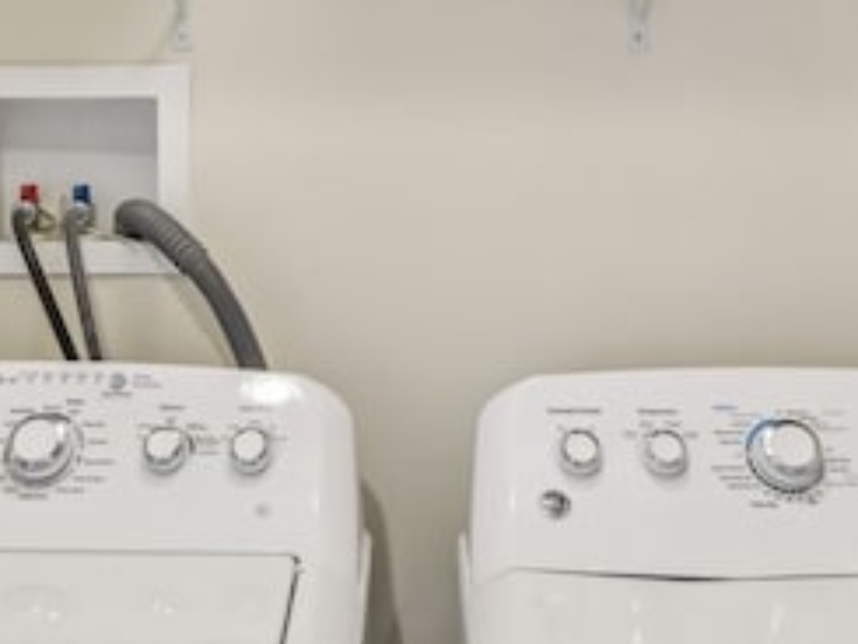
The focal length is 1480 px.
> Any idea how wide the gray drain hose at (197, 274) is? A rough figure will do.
Approx. 3cm.
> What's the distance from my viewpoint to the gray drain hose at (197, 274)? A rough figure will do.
Approx. 159cm.
